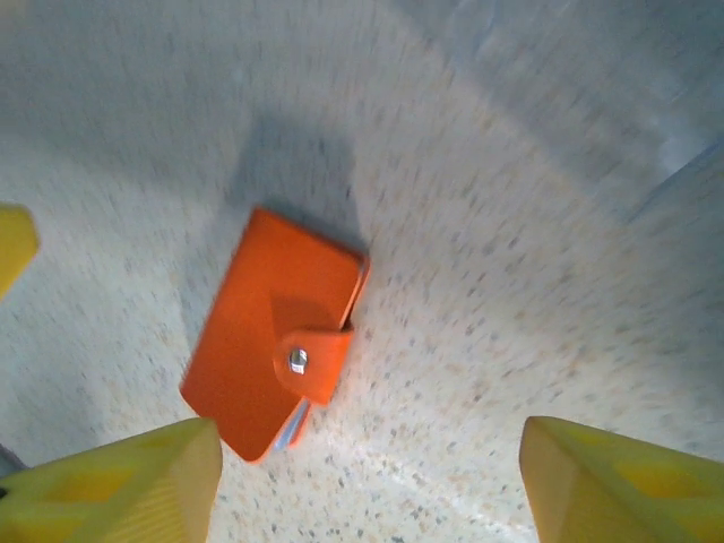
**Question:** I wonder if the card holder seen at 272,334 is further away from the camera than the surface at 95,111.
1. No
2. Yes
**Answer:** 1

